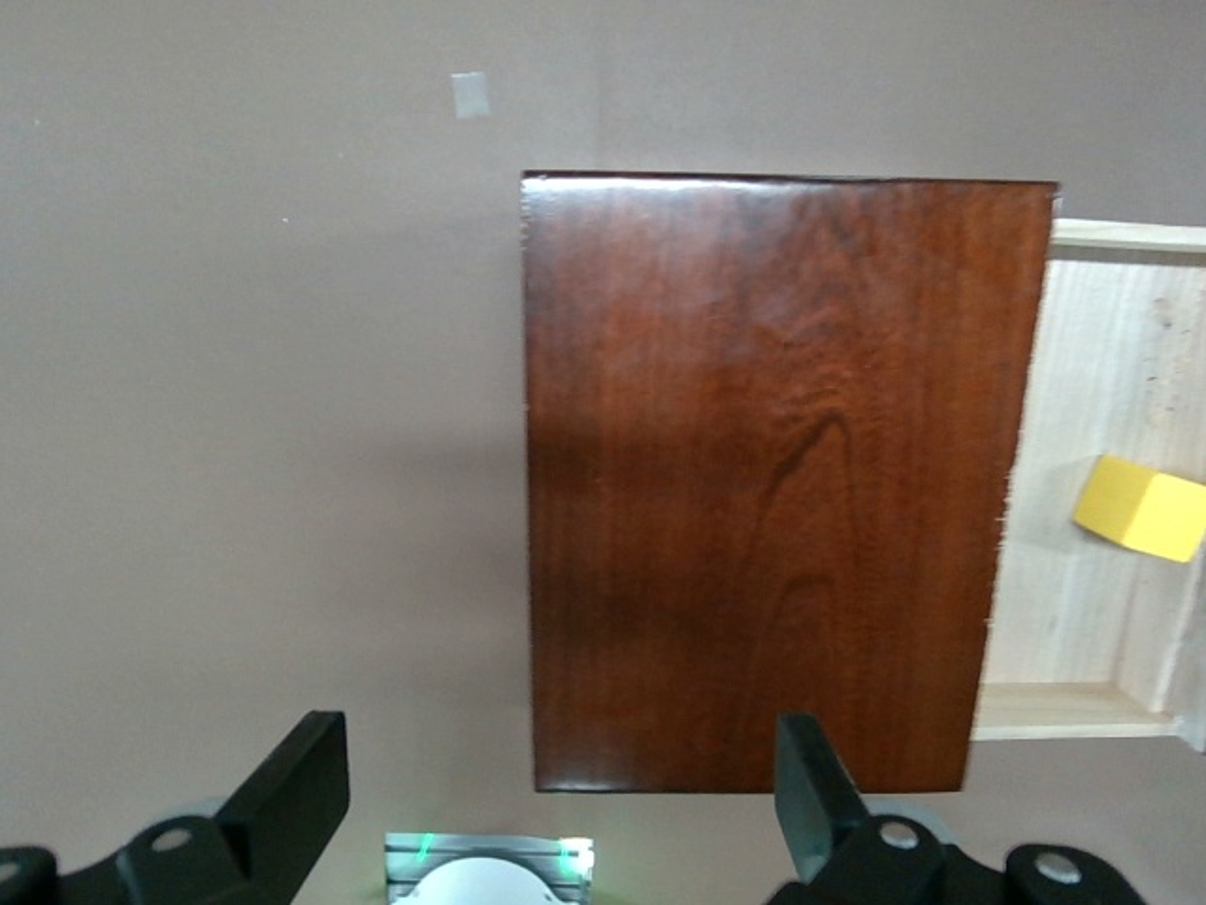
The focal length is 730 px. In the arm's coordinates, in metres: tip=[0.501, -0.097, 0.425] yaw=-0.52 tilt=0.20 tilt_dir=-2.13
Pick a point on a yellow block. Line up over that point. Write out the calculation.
Yellow block: pixel (1150, 510)
Where the gripper would land: (590, 461)
Offset right in the image ≈ 0.338 m
Offset up in the image ≈ -0.054 m
Image right, in the arm's axes = (cos(yaw), sin(yaw)) = (cos(-0.52), sin(-0.52)) = (0.868, -0.497)
Image up, in the arm's axes = (-sin(yaw), cos(yaw)) = (0.497, 0.868)
Move = offset right × image right + offset up × image up = 0.338 × (0.868, -0.497) + (-0.054) × (0.497, 0.868) = (0.267, -0.215) m
Target = tip + move = (0.501, -0.097) + (0.267, -0.215) = (0.768, -0.312) m
Distance to move = √(0.267² + (-0.215)²) = 0.343 m
Lined up already (within 0.02 m)? 0.343 ≥ 0.02, so no
